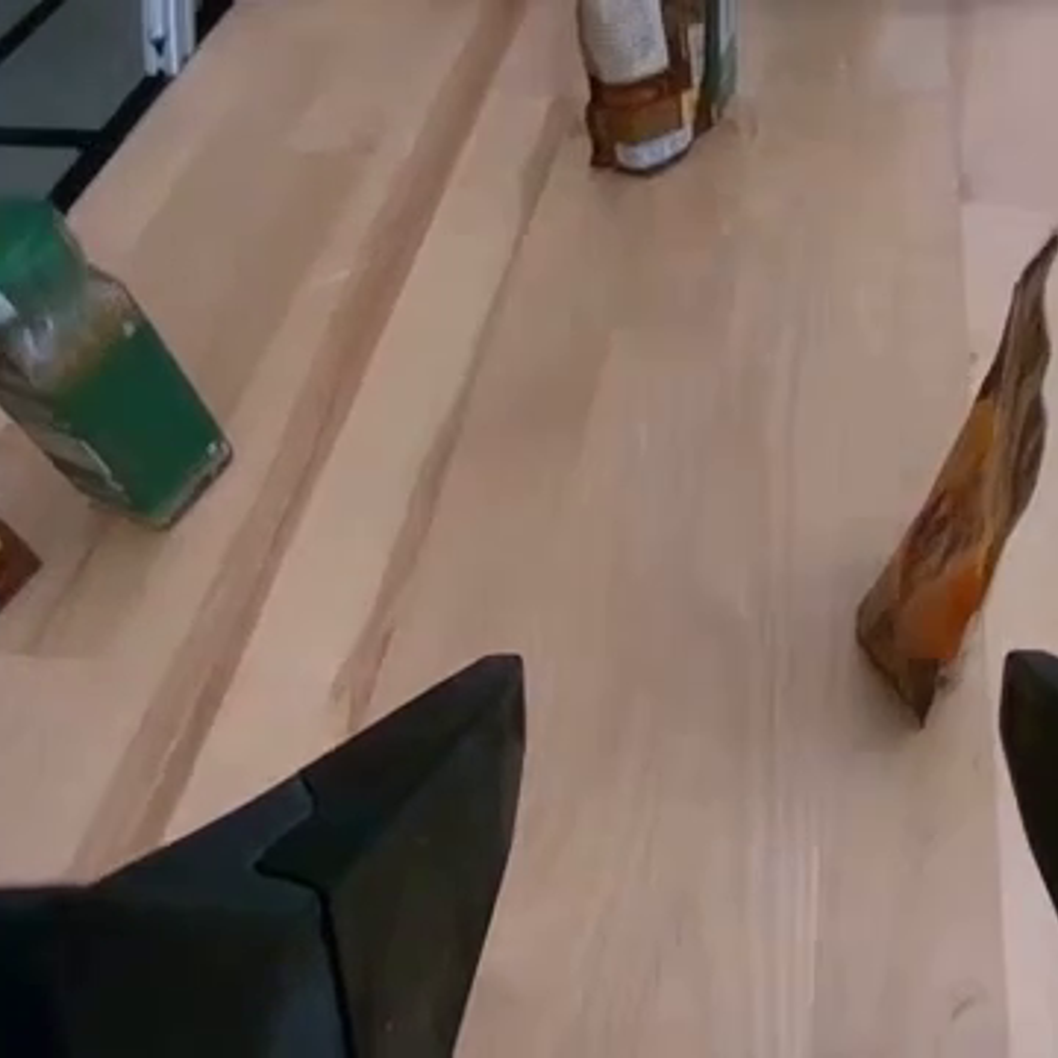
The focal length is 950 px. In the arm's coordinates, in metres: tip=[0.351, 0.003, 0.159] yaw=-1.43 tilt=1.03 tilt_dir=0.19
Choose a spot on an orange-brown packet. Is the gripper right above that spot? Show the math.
Orange-brown packet: pixel (930, 592)
Where the gripper would land: (766, 1010)
Gap right in the picture: about 0.046 m
Gap up in the picture: about 0.083 m
Picture right, in the arm's axes = (cos(yaw), sin(yaw)) = (cos(-1.43), sin(-1.43)) = (0.140, -0.990)
Picture up, in the arm's axes = (-sin(yaw), cos(yaw)) = (0.990, 0.140)
Move = gap right * picture right + gap up * picture up = 0.046 * (0.140, -0.990) + 0.083 * (0.990, 0.140) = (0.089, -0.034) m
New position = tip + move = (0.351, 0.003) + (0.089, -0.034) = (0.440, -0.031) m
Distance to move = sqrt(0.089^2 + (-0.034)^2) = 0.095 m
Lined up (within 0.02 m)? 0.095 >= 0.02, so no
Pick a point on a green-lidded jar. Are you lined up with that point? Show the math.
Green-lidded jar: pixel (48, 333)
Where the gripper would land: (766, 1010)
Gap right in the picture: about -0.196 m
Gap up in the picture: about 0.161 m
Picture right, in the arm's axes = (cos(yaw), sin(yaw)) = (cos(-1.43), sin(-1.43)) = (0.140, -0.990)
Picture up, in the arm's axes = (-sin(yaw), cos(yaw)) = (0.990, 0.140)
Move = gap right * picture right + gap up * picture up = -0.196 * (0.140, -0.990) + 0.161 * (0.990, 0.140) = (0.132, 0.217) m
New position = tip + move = (0.351, 0.003) + (0.132, 0.217) = (0.483, 0.220) m
Distance to move = sqrt(0.132^2 + 0.217^2) = 0.254 m
Lined up (within 0.02 m)? 0.254 >= 0.02, so no
